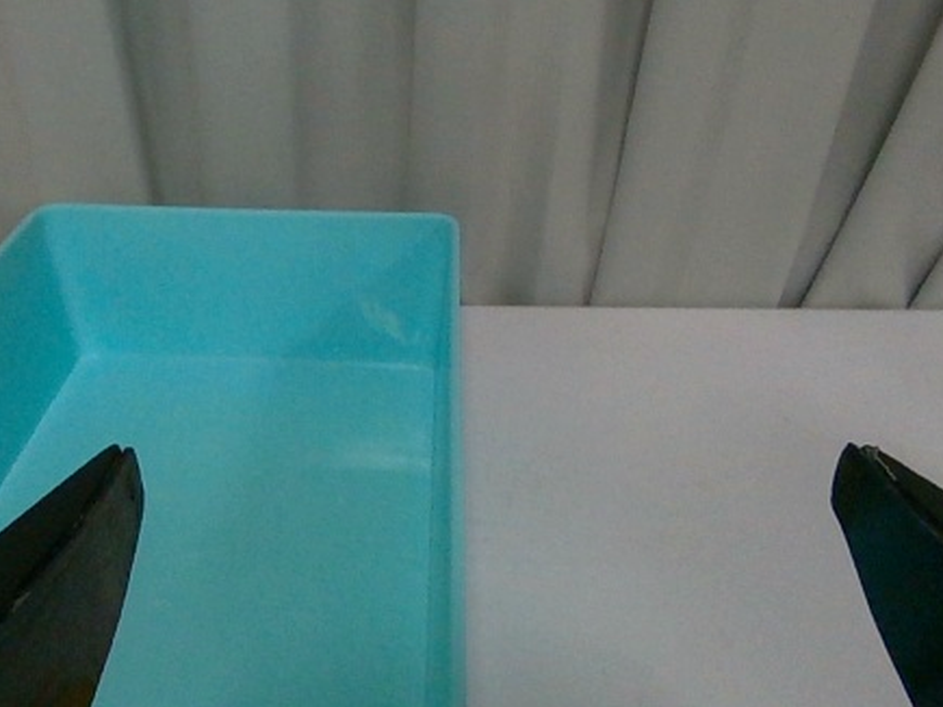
fingertips to the turquoise bin at pixel (237, 389), forward component along the gripper's pointing direction only in cm? approx. 32.3 centimeters
Please report the left/right offset of the turquoise bin at pixel (237, 389) from the gripper. (in cm) 10.1 centimeters left
